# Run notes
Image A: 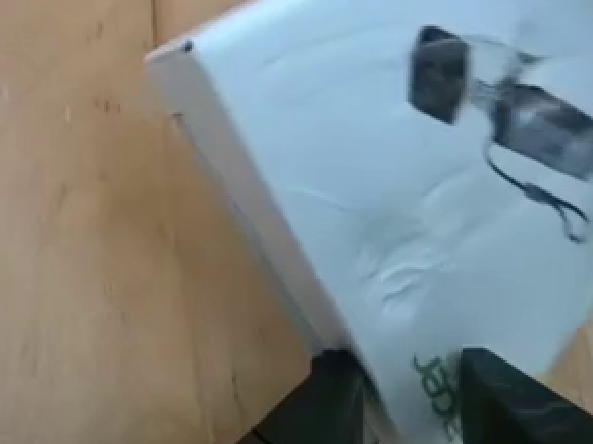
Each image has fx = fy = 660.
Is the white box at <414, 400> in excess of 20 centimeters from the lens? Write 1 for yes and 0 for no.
0

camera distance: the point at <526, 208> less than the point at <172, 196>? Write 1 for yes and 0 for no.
1

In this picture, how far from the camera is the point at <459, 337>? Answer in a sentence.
I'd say 10.9 centimeters.

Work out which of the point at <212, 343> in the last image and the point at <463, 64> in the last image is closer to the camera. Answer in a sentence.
It's the point at <463, 64> in the last image.

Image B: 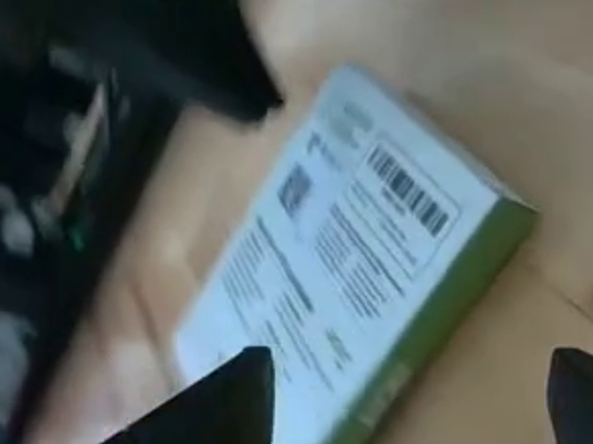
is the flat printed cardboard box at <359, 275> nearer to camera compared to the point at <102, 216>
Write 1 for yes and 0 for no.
1

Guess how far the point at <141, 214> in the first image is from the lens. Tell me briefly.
14.5 centimeters, roughly.

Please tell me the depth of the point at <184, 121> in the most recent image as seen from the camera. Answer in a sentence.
It's about 35.1 centimeters away.

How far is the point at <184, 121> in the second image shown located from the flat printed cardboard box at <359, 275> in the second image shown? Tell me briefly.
Looks like 20.9 centimeters.

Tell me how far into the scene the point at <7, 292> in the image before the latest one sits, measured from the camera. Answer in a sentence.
I'd say 12.1 centimeters.

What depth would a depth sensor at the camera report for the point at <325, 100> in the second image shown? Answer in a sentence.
I'd say 20.3 centimeters.

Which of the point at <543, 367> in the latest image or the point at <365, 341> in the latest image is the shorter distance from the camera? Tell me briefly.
Should be the point at <543, 367> in the latest image.

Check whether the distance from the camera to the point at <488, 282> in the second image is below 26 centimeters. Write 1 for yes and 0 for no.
1

